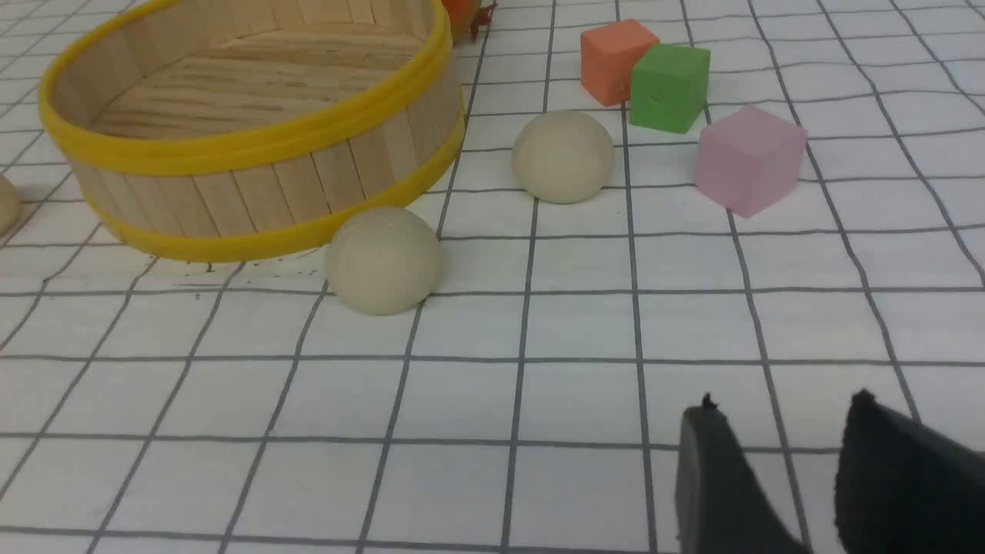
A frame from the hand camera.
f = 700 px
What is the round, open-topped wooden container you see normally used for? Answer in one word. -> Storage
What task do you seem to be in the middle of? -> I seem to be picking up or sorting small objects around a round container.
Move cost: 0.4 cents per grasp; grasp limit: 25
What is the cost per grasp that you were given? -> The cost is 0.4 cents per grasp.
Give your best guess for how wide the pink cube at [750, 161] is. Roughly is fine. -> approx. 2 in
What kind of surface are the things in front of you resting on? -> A white surface with dark grid lines
